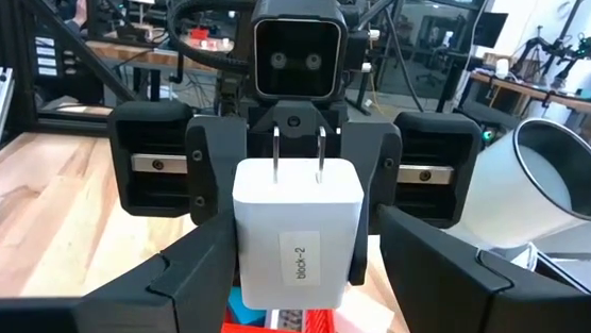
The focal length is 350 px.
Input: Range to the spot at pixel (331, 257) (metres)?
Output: 0.104 m
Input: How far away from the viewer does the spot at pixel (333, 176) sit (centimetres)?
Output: 10.4 cm
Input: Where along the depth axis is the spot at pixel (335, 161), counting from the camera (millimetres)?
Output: 112 mm
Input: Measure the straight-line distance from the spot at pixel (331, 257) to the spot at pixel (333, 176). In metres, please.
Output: 0.025 m
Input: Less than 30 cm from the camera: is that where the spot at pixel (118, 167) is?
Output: yep
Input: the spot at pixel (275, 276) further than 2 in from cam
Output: yep
